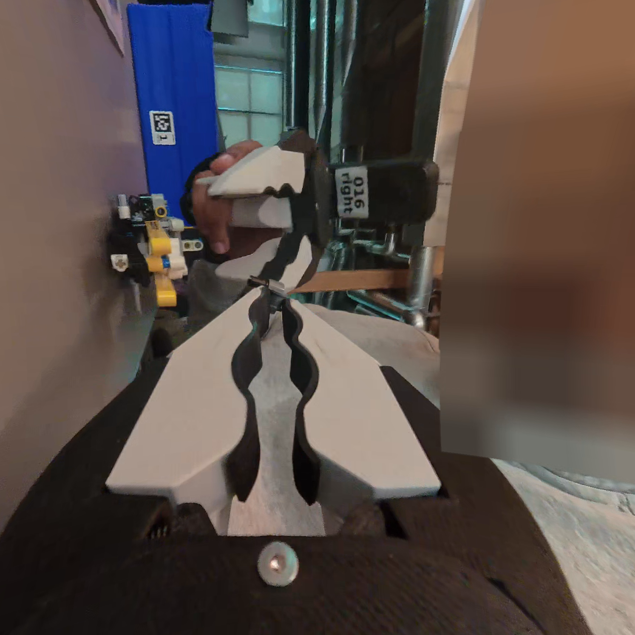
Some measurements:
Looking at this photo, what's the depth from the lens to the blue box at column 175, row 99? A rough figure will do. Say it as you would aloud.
Eighteen inches.
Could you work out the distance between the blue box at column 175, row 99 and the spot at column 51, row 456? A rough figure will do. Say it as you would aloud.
Twenty inches.
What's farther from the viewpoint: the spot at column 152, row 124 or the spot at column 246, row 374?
The spot at column 152, row 124.
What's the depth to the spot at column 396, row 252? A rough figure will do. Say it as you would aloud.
One hundred thirty-eight inches.
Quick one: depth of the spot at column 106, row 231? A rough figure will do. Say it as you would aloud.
Eight inches.
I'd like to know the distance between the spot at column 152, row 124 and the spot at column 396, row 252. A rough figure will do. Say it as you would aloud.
One hundred twenty-seven inches.
